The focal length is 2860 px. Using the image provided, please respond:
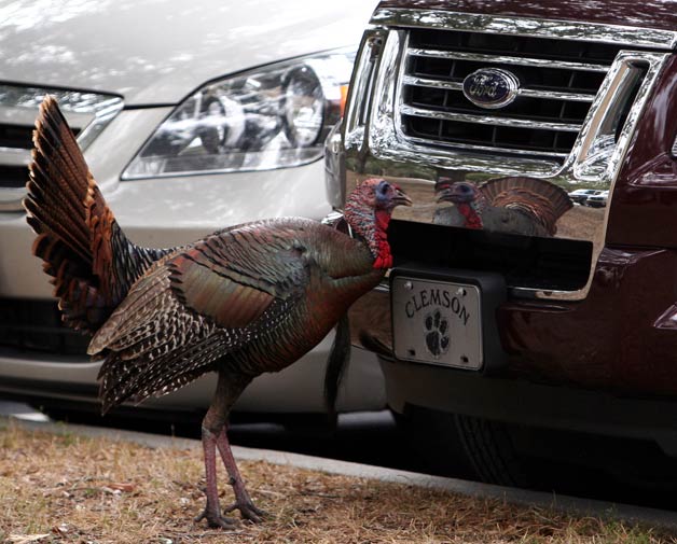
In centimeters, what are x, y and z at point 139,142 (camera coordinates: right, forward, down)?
(-75, 1082, -49)

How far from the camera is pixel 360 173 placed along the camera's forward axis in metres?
8.42

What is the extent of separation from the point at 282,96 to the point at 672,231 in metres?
3.76

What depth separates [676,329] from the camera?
285 inches

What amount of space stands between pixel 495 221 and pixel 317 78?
3.07 meters

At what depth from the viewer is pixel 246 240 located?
26.1ft

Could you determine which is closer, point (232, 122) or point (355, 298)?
point (355, 298)

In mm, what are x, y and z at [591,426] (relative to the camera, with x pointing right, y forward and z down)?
(722, 8180, 440)

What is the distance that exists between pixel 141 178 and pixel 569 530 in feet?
10.4

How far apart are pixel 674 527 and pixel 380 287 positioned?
1103mm

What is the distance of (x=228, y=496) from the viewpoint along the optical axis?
365 inches

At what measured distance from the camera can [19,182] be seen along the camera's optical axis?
445 inches

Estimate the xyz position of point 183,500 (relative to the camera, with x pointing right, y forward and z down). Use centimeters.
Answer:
(-49, 908, 72)

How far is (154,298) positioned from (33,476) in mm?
1944

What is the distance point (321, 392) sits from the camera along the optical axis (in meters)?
10.5

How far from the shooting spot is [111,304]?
8.40 meters

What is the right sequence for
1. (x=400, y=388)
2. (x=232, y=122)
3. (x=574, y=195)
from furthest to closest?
1. (x=232, y=122)
2. (x=400, y=388)
3. (x=574, y=195)

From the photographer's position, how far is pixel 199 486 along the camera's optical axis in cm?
933

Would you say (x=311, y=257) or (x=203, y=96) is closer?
(x=311, y=257)

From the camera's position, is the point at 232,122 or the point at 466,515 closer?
the point at 466,515

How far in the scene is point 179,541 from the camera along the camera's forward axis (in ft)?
26.9

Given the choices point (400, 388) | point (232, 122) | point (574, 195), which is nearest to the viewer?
point (574, 195)

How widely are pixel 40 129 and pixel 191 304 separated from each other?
704 millimetres
